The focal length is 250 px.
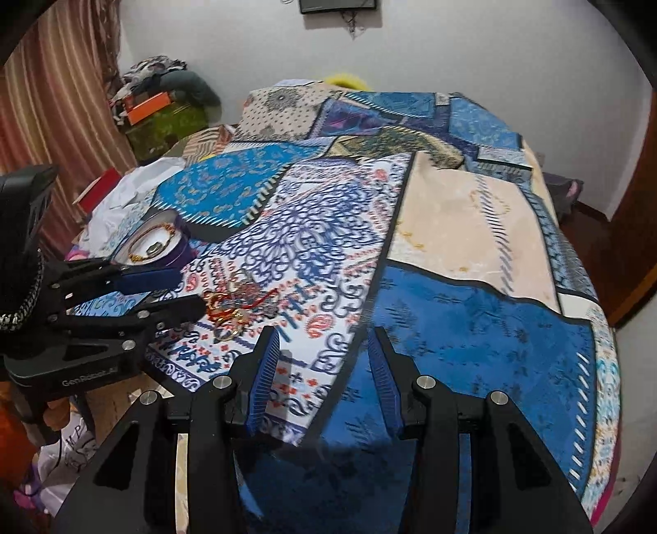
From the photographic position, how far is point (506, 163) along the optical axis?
1.222ft

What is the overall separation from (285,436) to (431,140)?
0.49 metres

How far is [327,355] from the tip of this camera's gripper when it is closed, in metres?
0.009

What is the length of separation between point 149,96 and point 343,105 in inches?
53.40

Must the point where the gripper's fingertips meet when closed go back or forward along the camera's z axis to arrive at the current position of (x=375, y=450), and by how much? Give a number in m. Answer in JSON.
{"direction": "back", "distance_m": 0.047}

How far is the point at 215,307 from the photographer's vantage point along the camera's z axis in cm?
16.3

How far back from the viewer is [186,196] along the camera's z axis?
0.33 m

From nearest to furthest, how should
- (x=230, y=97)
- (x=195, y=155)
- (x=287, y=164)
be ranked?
(x=287, y=164) → (x=195, y=155) → (x=230, y=97)

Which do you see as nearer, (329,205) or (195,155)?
(329,205)

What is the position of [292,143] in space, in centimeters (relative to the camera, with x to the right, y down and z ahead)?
(-5.4, -24.6, 44.5)

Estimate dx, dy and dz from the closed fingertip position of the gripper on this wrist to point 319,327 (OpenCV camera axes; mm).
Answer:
(-1, -4, 16)

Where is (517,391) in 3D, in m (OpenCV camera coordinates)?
(0.115, 0.070, 0.102)

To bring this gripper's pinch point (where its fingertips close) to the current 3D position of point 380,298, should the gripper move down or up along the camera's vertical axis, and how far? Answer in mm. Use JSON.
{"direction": "up", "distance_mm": 20}

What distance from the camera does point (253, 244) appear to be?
19.1 cm

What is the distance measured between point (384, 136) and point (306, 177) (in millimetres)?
207

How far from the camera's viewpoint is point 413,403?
0.227 feet

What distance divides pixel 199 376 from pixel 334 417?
75 millimetres

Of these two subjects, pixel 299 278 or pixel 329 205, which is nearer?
pixel 299 278

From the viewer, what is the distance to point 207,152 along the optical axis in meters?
0.91

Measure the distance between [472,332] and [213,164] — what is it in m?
0.42

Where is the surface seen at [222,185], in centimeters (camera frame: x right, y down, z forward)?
(-14.2, -12.5, 33.6)

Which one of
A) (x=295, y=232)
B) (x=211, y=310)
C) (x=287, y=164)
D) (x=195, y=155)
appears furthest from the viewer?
(x=195, y=155)

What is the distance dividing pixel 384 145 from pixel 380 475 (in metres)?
0.44

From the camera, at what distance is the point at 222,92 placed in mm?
1319

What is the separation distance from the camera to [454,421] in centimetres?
5.6

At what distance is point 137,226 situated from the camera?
29.4cm

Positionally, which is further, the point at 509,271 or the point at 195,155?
the point at 195,155
